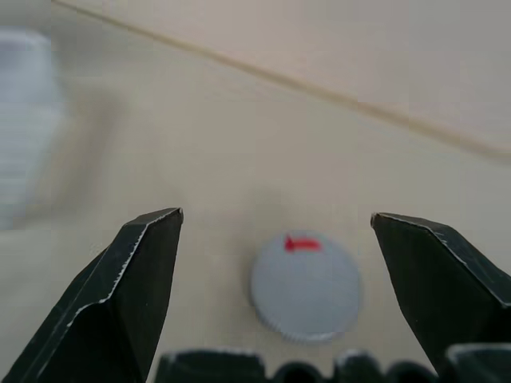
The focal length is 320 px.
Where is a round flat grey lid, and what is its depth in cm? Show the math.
Position in the image: (306, 286)
Edges: (306, 231), (306, 341)
Size in the image = 341 - 231 = 110 px
Actual size ~ 5.4 cm
Depth = focal length * actual size / size in the image = 320 * 5.4 / 110 = 15.7 cm
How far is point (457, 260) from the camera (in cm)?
6.5
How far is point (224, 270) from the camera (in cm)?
15.4
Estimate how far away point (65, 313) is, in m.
0.056
